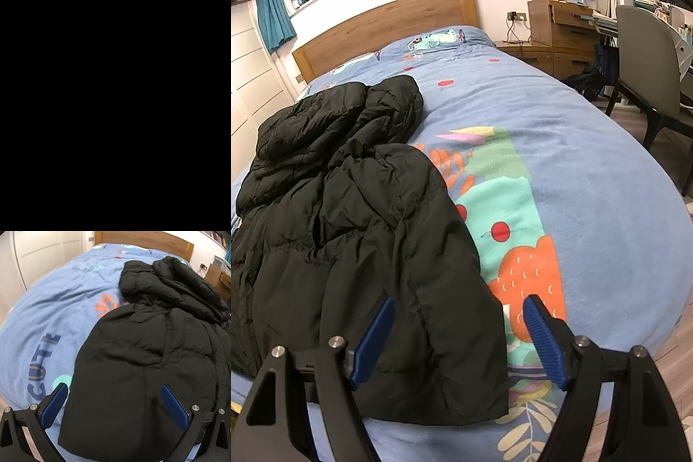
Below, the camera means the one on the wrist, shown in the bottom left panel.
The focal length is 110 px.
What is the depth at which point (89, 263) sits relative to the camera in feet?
1.74

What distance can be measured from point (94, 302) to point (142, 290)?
0.14 m

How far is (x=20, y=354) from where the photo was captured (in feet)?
0.64

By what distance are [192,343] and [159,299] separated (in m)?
0.15

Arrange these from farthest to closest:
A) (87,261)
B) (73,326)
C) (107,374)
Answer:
1. (87,261)
2. (73,326)
3. (107,374)

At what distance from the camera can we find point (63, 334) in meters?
0.25

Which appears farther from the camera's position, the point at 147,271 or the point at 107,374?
the point at 147,271

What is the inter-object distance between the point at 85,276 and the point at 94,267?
0.16m

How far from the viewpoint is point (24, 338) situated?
208 millimetres

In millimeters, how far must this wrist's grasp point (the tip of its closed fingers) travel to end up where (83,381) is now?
40

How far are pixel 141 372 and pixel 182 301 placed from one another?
229 millimetres

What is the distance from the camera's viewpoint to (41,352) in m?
0.21

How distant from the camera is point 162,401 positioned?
4.61 inches

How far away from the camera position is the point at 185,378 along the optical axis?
138mm

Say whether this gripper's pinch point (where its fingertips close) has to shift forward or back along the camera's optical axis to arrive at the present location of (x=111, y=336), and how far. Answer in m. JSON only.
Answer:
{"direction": "forward", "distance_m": 0.051}

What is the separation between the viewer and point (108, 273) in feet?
1.39

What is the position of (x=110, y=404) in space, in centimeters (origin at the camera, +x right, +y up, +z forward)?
(-0.6, -6.9, 11.8)

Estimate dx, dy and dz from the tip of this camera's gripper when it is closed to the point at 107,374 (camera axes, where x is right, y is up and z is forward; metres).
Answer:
(-0.009, 0.006, 0.013)

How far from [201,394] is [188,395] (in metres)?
0.03

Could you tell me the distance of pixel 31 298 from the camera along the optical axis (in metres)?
0.28

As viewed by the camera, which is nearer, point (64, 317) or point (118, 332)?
point (118, 332)

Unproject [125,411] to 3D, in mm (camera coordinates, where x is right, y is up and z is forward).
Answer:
(12, -76, 113)

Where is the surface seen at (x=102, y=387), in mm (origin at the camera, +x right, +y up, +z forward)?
(-16, -51, 129)

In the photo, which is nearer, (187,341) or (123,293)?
(187,341)

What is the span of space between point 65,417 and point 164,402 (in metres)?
0.12

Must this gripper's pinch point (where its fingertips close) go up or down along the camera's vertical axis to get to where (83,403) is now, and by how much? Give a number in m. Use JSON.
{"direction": "down", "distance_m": 0.029}

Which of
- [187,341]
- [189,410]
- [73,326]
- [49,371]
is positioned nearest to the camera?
[189,410]
